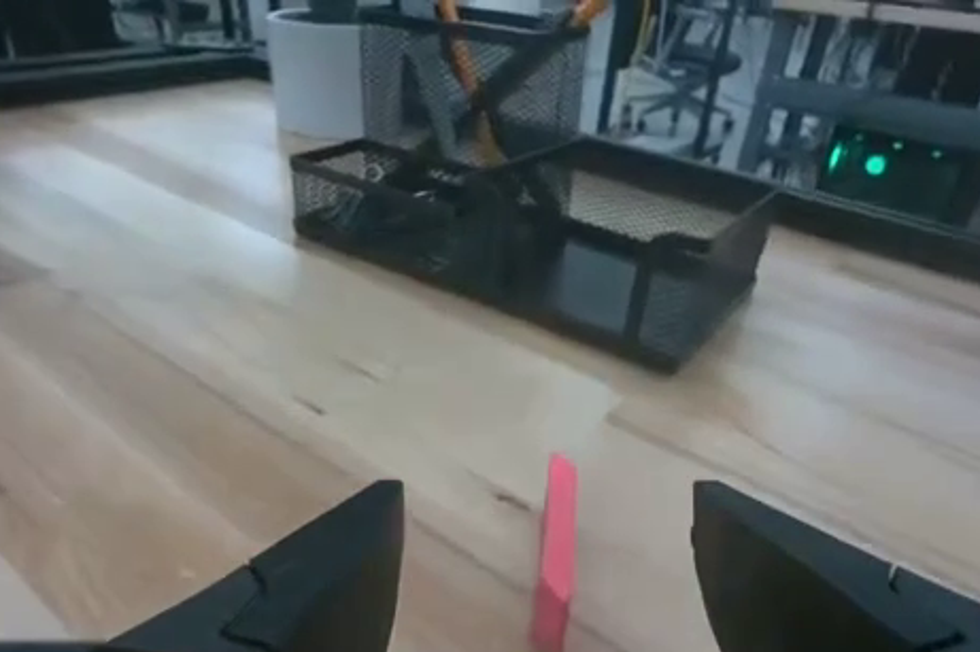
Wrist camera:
**Question:** Quick one: gripper-relative move to the pink eraser at (553, 595), all three components? Tell me briefly.
**Answer:** Roughly 0.005 meters to the right, 0.040 meters down and 0.029 meters forward.

